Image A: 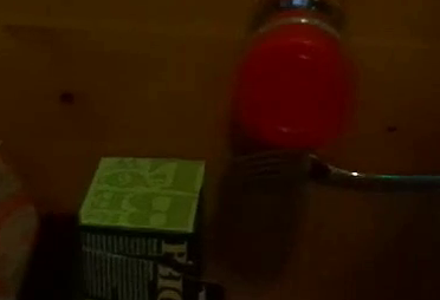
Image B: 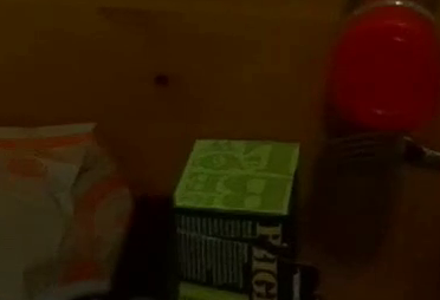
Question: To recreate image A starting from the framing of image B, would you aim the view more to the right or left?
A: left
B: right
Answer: B

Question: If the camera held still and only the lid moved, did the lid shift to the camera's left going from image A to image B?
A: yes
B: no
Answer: B

